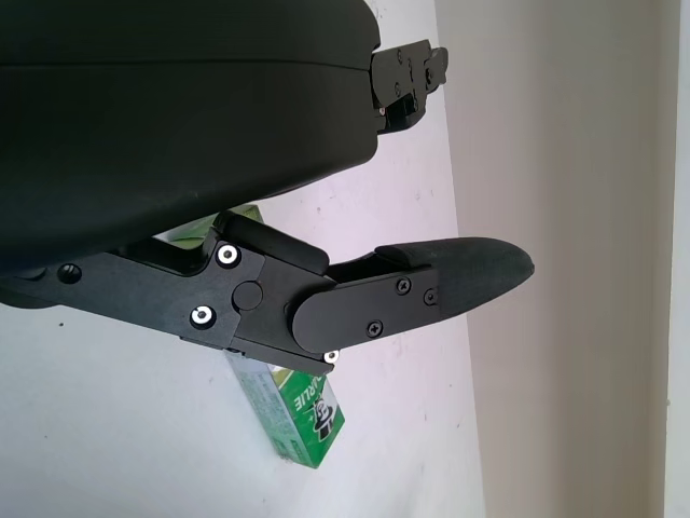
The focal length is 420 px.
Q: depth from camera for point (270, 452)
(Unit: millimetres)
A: 131mm.
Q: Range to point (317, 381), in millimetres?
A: It's roughly 121mm from the lens.
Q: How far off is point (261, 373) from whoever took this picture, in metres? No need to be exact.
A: The depth is 0.11m.
